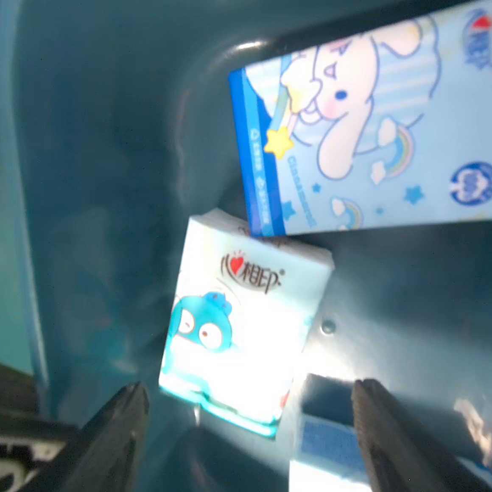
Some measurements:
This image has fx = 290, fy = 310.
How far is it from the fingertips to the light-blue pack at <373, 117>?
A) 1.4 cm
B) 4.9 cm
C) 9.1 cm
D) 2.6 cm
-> C) 9.1 cm
